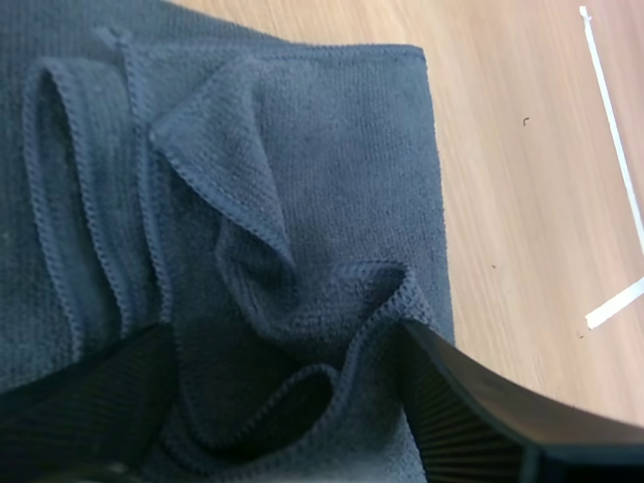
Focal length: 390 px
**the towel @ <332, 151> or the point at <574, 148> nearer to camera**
the towel @ <332, 151>

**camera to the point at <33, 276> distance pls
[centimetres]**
approximately 11.1 cm

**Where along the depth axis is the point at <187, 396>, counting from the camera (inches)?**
approximately 4.8 in

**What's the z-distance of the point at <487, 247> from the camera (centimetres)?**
approximately 23.4 cm

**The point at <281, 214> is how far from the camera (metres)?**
approximately 0.128 m

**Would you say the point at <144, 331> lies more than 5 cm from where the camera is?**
yes

